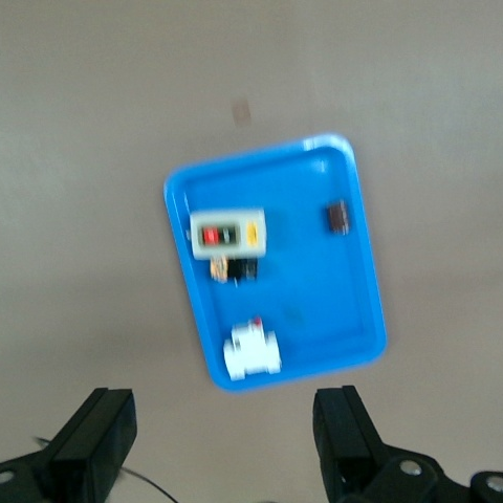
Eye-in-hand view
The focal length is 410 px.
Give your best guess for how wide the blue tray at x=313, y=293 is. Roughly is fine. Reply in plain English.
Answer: Side to side, the width of the blue tray at x=313, y=293 is about 262 mm.
